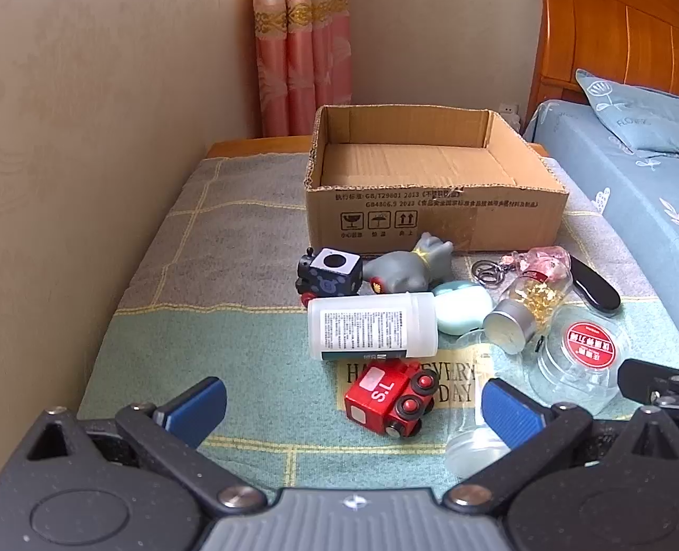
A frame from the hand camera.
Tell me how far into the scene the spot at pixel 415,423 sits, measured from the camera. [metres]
0.236m
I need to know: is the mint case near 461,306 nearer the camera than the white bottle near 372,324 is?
no
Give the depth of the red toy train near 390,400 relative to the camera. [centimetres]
23.7cm
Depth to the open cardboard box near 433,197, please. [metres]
0.334m
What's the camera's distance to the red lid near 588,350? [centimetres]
24.1cm
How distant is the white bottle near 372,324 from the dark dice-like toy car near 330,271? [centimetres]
6.8cm
